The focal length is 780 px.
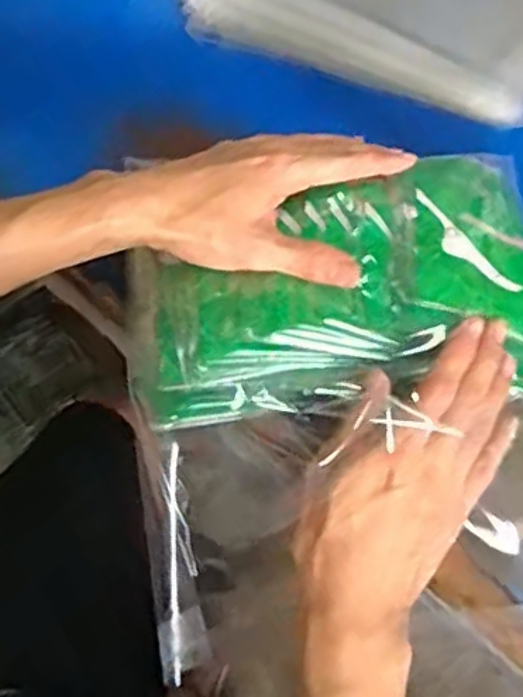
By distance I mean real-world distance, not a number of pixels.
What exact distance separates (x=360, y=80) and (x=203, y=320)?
324 mm

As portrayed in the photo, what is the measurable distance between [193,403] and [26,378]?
0.872 metres

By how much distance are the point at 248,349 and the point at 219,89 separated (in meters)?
0.345

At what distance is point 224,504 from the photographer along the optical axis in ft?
2.177

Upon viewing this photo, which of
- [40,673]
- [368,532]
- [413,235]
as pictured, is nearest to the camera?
[368,532]

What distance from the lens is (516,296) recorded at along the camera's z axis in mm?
478

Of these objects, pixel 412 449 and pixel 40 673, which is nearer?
pixel 412 449

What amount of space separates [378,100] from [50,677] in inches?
20.25

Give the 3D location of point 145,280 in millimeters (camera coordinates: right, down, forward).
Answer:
(-71, -45, 494)

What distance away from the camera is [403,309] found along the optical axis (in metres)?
0.448

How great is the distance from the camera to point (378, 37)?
66.5cm

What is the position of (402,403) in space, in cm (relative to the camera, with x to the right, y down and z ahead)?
(7.3, 2.6, 40.5)

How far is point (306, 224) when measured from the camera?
48.2 cm

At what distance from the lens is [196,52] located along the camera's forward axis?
2.255ft

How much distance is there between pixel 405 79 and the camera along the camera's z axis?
650mm

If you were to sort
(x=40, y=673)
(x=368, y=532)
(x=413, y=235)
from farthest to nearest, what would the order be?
(x=40, y=673) > (x=413, y=235) > (x=368, y=532)

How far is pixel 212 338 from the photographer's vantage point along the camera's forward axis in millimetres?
449

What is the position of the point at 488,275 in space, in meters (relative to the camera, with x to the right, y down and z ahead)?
(0.140, -0.046, 0.470)

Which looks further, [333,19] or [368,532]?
[333,19]

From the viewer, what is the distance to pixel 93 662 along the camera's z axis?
63.6 centimetres

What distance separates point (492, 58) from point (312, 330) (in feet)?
1.220

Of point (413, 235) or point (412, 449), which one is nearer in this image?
point (412, 449)

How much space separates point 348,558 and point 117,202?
0.223 m
